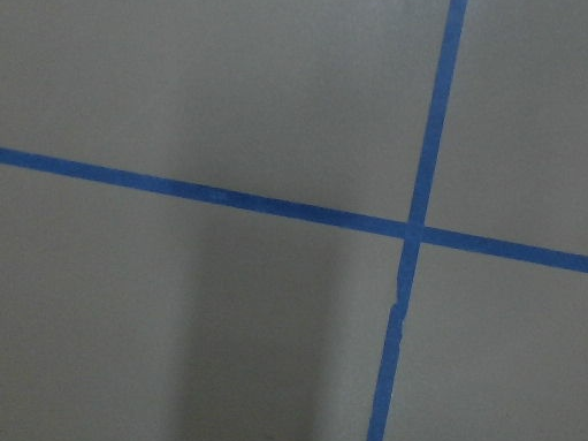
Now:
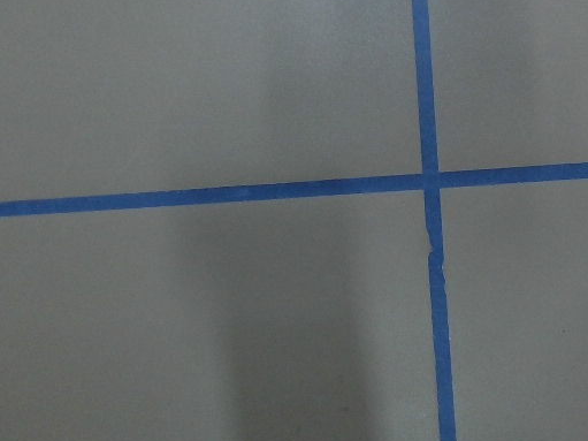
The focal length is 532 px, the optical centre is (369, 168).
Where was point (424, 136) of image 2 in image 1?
[418, 186]
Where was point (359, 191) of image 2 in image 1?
[339, 224]
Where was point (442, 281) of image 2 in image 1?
[399, 336]
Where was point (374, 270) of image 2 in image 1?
[334, 307]
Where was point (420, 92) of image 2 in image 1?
[426, 141]
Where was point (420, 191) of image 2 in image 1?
[400, 240]
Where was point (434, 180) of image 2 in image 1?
[417, 232]
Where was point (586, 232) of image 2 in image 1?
[555, 323]
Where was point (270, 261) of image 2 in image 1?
[232, 272]
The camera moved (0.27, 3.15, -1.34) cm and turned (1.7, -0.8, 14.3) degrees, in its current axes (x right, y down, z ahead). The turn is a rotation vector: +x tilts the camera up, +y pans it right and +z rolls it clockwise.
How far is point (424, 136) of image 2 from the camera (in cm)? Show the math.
In image 1: (418, 186)
Lens distortion: small
With the camera's turn undone = (418, 186) rotated by (-1.7, 0.8, -14.3) degrees = (430, 188)
Shift in y = 188 − 136 = 52 px
Pixels from centre = 188 − 168 = 20 px
Depth = (focal length × move down − pixels from centre × move ahead) ÷ shift = (532 × 3.15 − 20 × (-1.34)) ÷ 52 = (1675.8 − (-26.8)) ÷ 52 = 1702.6 ÷ 52 = 32.7 cm
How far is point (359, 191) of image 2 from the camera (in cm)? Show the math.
In image 1: (339, 224)
Lens distortion: small
With the camera's turn undone = (339, 224) rotated by (-1.7, 0.8, -14.3) degrees = (363, 245)
Shift in y = 245 − 191 = 54 px
Pixels from centre = 245 − 168 = 77 px
Depth = (focal length × move down − pixels from centre × move ahead) ÷ shift = (532 × 3.15 − 77 × (-1.34)) ÷ 54 = (1675.8 − (-103.18)) ÷ 54 = 1778.98 ÷ 54 = 32.9 cm
